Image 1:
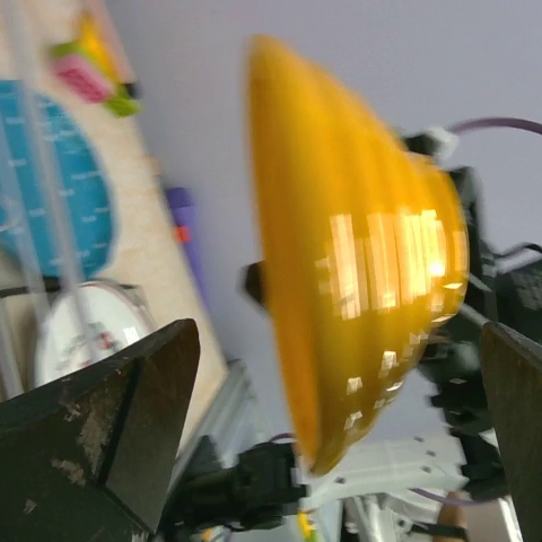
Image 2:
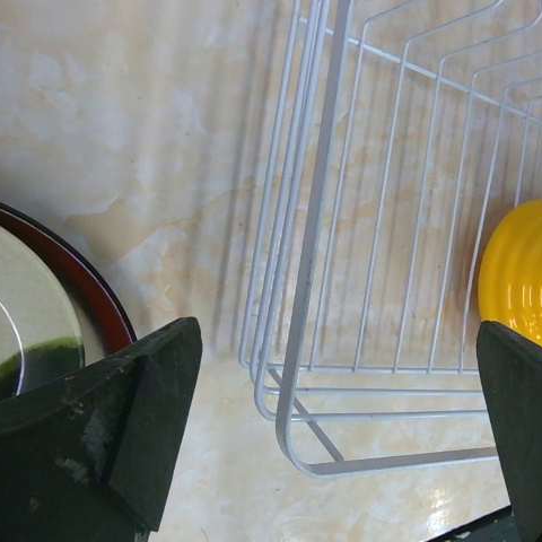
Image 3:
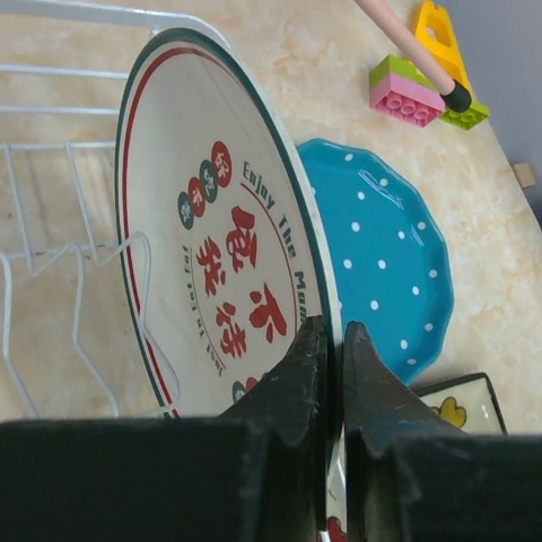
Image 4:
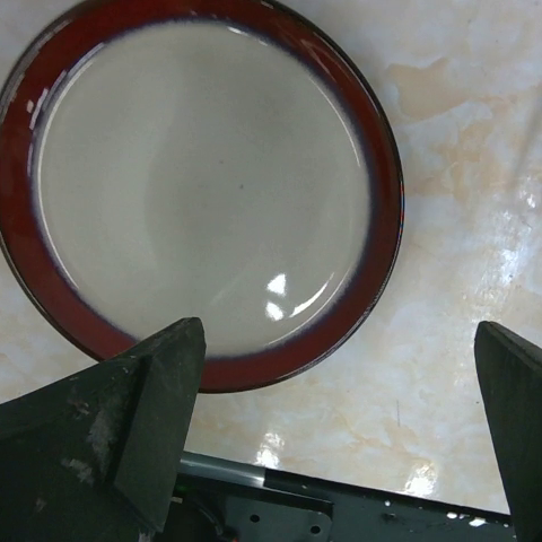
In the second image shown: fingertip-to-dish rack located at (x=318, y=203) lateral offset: 0.6 centimetres to the left
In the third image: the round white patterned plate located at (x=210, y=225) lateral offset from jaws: 5.0 centimetres to the left
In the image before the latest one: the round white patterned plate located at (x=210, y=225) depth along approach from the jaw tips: 5.9 centimetres
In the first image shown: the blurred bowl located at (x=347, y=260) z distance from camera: 9.9 centimetres
